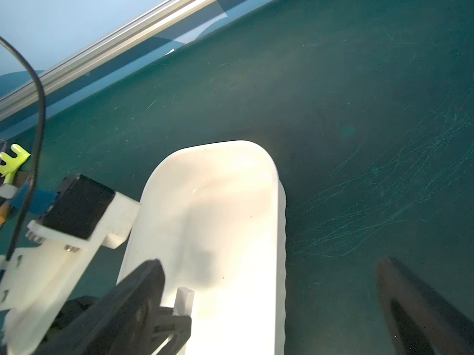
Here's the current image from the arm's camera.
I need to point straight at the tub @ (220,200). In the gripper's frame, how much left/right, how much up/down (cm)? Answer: Shift 5.8 centimetres to the left and 10.1 centimetres down.
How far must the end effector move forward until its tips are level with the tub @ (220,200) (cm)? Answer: Looks like 17.6 centimetres.
